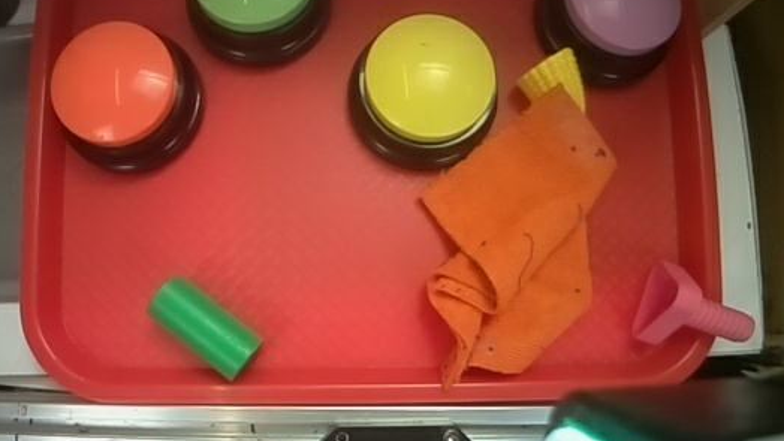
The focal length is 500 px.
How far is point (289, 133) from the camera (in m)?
0.288
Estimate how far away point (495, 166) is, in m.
0.270
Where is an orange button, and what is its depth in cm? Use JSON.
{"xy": [117, 87], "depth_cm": 25.0}
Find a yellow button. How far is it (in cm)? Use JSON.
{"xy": [427, 84], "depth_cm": 25.1}
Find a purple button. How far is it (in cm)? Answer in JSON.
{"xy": [618, 5], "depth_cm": 26.3}
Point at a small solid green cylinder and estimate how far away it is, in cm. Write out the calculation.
Pixel: (207, 328)
Edge pixels: (158, 289), (247, 362)
Span in pixels = sqrt((247 - 158)^2 + (362 - 289)^2) = 115 px
Real span: about 6.1 cm
Depth = focal length * real span / span in pixels = 500 * 6.1 / 115 = 26.5 cm
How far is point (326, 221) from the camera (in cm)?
28.6
